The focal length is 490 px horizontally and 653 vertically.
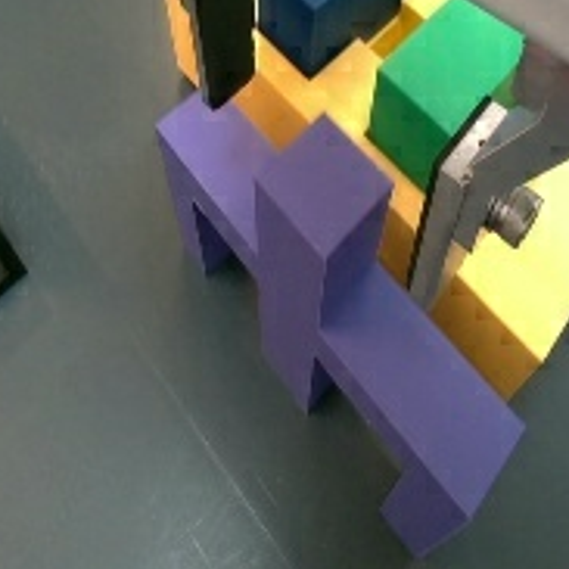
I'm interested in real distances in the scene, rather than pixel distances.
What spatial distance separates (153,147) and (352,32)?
0.122 metres

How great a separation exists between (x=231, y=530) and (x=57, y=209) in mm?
158

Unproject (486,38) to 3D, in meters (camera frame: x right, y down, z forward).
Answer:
(0.083, -0.075, 0.194)

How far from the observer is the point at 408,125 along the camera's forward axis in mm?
189

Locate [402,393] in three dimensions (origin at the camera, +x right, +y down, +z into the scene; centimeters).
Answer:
(3.7, 2.6, 15.3)

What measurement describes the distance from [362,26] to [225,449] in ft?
0.533

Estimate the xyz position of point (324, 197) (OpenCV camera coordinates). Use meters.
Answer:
(0.012, -0.019, 0.141)

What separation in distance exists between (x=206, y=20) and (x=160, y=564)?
157 millimetres

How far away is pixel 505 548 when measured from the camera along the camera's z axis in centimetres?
20.0

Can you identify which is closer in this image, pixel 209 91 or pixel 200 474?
pixel 209 91

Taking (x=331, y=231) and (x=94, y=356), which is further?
(x=94, y=356)

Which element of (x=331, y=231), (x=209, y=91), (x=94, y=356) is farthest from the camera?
(x=94, y=356)

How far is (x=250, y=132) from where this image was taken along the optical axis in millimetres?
193

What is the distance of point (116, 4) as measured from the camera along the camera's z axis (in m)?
0.324

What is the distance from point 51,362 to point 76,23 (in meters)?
0.181

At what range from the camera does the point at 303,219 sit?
0.138 metres

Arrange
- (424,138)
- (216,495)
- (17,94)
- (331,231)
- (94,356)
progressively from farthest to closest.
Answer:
(17,94) > (94,356) > (216,495) > (424,138) > (331,231)

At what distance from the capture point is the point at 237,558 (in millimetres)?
199

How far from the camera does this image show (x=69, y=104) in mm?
290

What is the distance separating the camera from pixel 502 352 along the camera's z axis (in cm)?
18.5

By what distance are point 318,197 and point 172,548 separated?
0.129 metres

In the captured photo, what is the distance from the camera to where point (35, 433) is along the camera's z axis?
218 millimetres

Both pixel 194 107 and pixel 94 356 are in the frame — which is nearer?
pixel 194 107
